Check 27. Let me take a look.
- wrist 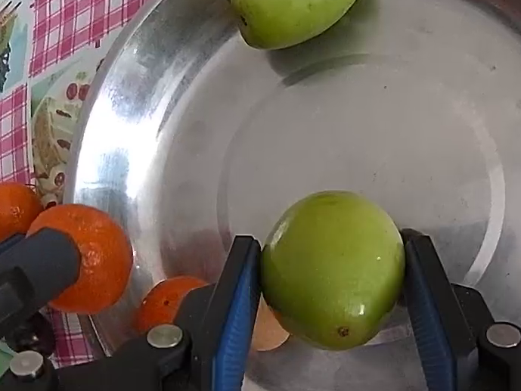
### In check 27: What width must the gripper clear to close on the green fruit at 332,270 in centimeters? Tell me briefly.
The width across the green fruit at 332,270 works out to 3.4 cm.

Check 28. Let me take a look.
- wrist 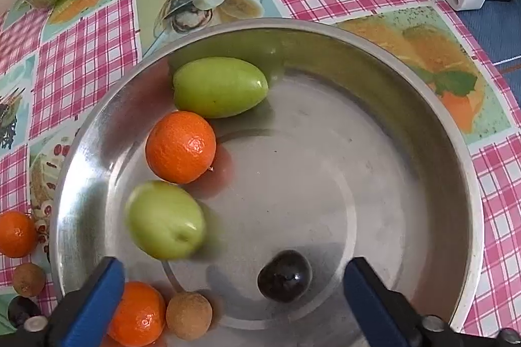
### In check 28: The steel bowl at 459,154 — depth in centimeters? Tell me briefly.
From where the picture was taken, the steel bowl at 459,154 is about 11.9 cm away.

